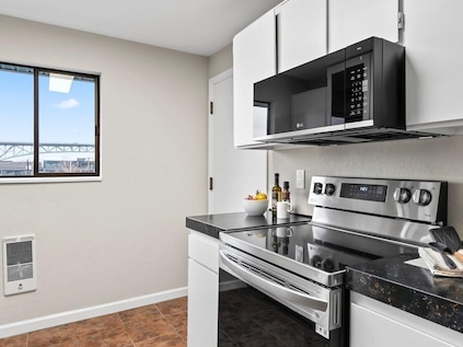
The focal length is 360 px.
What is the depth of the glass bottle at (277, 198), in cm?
236.4
